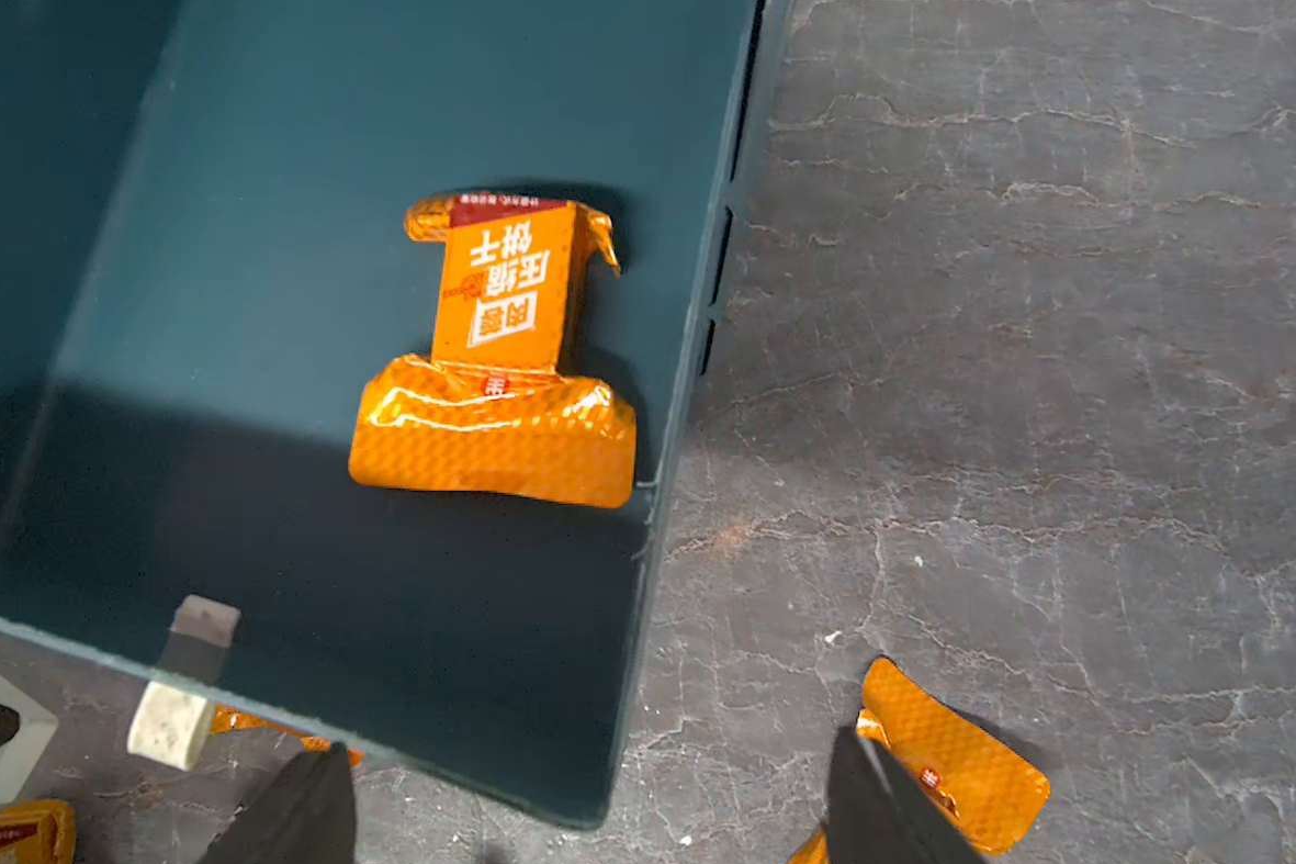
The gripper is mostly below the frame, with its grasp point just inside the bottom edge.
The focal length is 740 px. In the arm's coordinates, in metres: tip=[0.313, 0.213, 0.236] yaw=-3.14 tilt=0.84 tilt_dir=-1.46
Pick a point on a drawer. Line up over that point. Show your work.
Drawer: at (271, 211)
Spot straight below the gripper: (609, 778)
Gap right in the picture: about -0.098 m
Gap up in the picture: about 0.134 m
Picture right, in the arm's axes = (cos(yaw), sin(yaw)) = (cos(-3.14), sin(-3.14)) = (-1.000, -0.002)
Picture up, in the arm's axes = (-sin(yaw), cos(yaw)) = (0.002, -1.000)
Move = gap right * picture right + gap up * picture up = -0.098 * (-1.000, -0.002) + 0.134 * (0.002, -1.000) = (0.098, -0.134) m
Target = tip + move = (0.313, 0.213) + (0.098, -0.134) = (0.411, 0.079) m
Length of the move = sqrt(0.098^2 + (-0.134)^2) = 0.166 m
Lined up before moving (within 0.02 m)? 0.166 >= 0.02, so no
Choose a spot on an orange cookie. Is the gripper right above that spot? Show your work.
Orange cookie: at (499, 358)
Spot straight below the gripper: (609, 778)
Gap right in the picture: about -0.026 m
Gap up in the picture: about 0.084 m
Picture right, in the arm's axes = (cos(yaw), sin(yaw)) = (cos(-3.14), sin(-3.14)) = (-1.000, -0.002)
Picture up, in the arm's axes = (-sin(yaw), cos(yaw)) = (0.002, -1.000)
Move = gap right * picture right + gap up * picture up = -0.026 * (-1.000, -0.002) + 0.084 * (0.002, -1.000) = (0.026, -0.084) m
Target = tip + move = (0.313, 0.213) + (0.026, -0.084) = (0.339, 0.129) m
Length of the move = sqrt(0.026^2 + (-0.084)^2) = 0.088 m
Lined up (within 0.02 m)? 0.088 >= 0.02, so no
